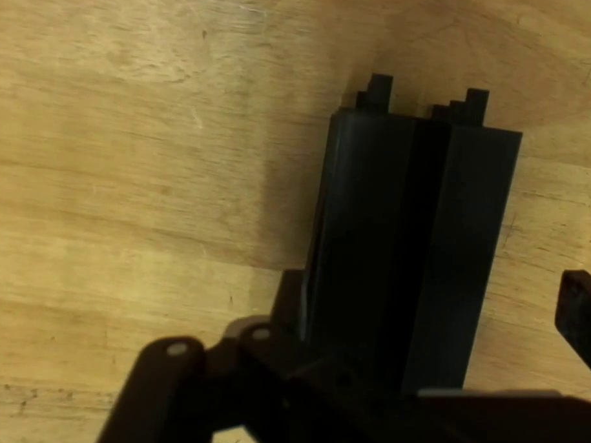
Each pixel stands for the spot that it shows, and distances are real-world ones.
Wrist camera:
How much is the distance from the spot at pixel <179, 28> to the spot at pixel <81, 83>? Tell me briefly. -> ~1.9 in
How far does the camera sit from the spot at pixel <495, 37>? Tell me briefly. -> Somewhere near 7.9 in.
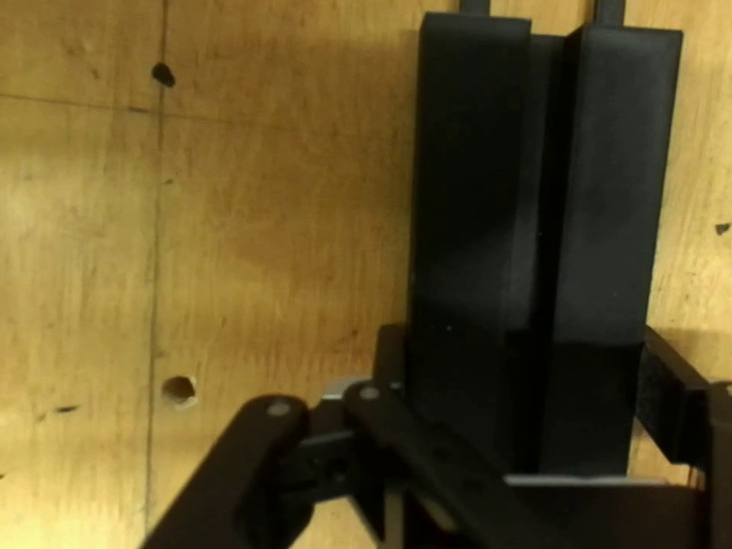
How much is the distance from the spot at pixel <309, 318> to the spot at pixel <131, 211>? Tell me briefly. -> ~2.3 in
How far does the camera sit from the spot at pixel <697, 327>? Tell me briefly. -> Somewhere near 6.4 in.
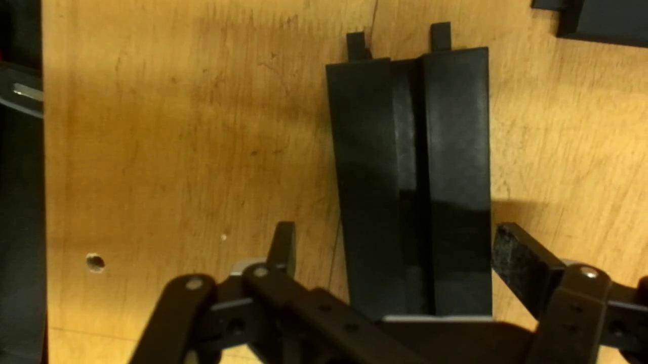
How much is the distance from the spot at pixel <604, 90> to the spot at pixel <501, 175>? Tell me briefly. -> ~2.1 in
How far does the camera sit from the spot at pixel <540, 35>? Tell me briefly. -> Somewhere near 6.1 in.
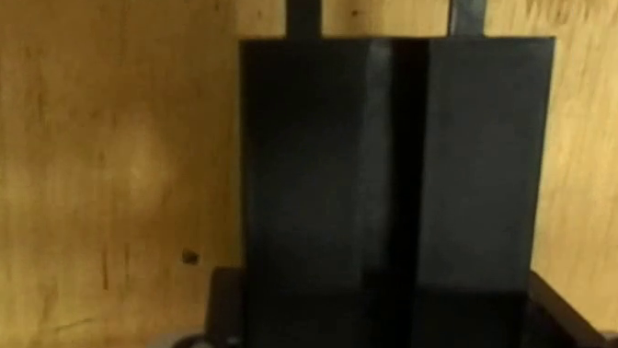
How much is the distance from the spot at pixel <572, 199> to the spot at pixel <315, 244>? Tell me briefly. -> ~4.4 in
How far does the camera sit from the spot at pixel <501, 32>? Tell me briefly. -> Somewhere near 8.1 in.
